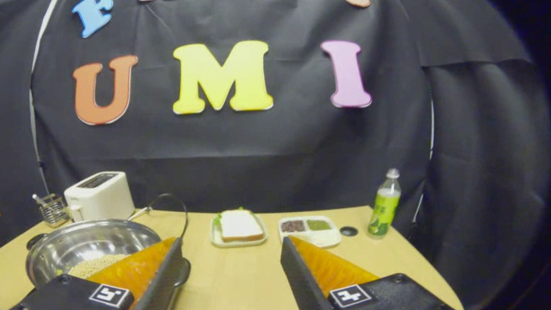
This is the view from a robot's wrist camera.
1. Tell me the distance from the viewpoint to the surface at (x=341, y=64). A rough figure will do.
75 cm
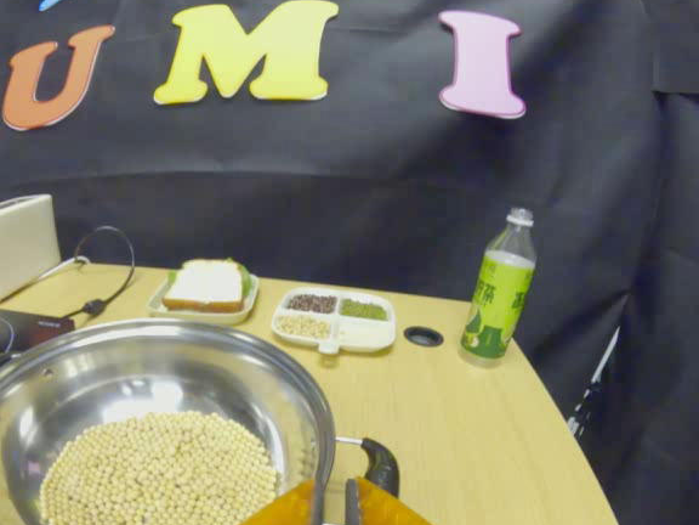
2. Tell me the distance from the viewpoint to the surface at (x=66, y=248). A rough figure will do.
73 cm
